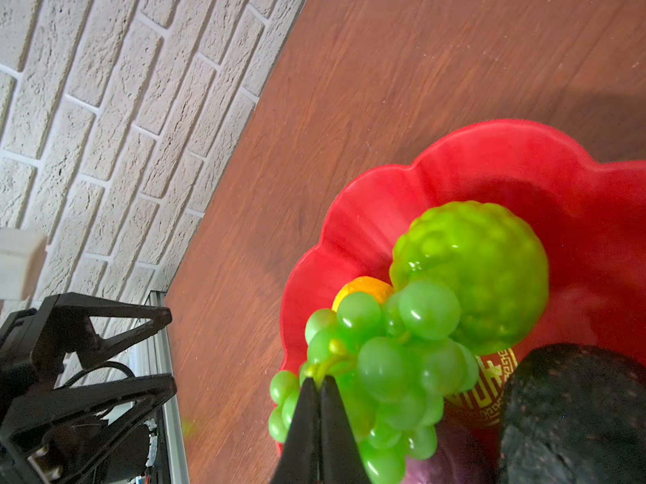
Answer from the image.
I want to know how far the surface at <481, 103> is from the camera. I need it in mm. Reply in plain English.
The camera is separated from the surface at <481, 103> by 215 mm.

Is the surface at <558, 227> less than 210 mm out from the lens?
Yes

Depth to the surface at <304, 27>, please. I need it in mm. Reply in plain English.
Measured from the camera, the surface at <304, 27> is 450 mm away.

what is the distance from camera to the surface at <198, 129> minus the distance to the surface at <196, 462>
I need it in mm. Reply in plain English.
The range offset of the surface at <198, 129> beyond the surface at <196, 462> is 193 mm.

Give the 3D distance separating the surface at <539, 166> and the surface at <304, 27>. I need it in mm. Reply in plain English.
A straight line from the surface at <539, 166> to the surface at <304, 27> would be 450 mm long.

